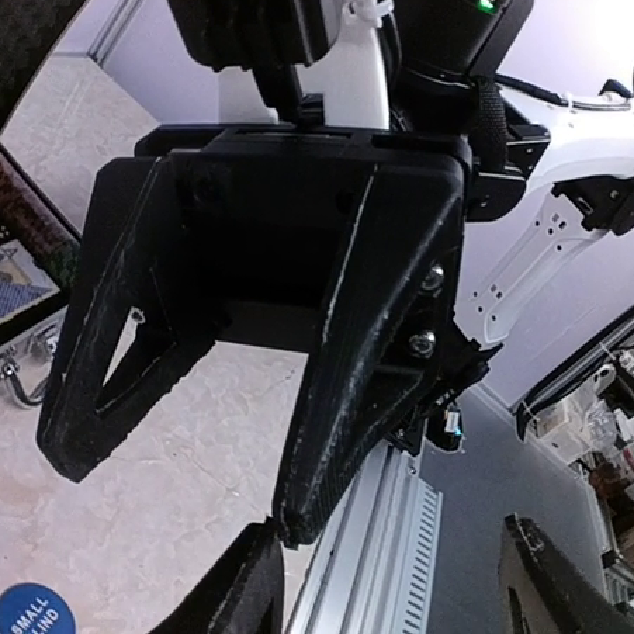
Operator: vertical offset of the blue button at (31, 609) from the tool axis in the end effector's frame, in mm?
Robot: It's 155 mm down.
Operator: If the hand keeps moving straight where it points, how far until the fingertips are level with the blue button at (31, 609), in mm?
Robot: 33 mm ahead.
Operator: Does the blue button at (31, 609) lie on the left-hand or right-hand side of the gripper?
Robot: The blue button at (31, 609)? left.
